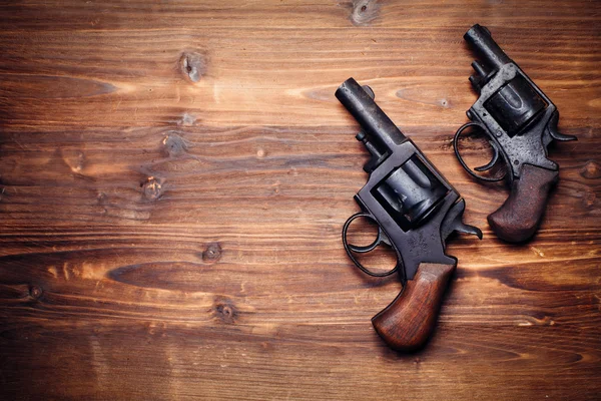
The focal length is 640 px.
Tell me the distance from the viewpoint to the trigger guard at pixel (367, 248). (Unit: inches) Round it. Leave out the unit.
17

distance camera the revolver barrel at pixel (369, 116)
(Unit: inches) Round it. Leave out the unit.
17

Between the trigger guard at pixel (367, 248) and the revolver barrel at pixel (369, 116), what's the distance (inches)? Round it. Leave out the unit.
4

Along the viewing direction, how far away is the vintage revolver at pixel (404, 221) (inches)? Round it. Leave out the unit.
17

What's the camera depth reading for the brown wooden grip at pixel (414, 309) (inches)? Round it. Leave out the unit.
16

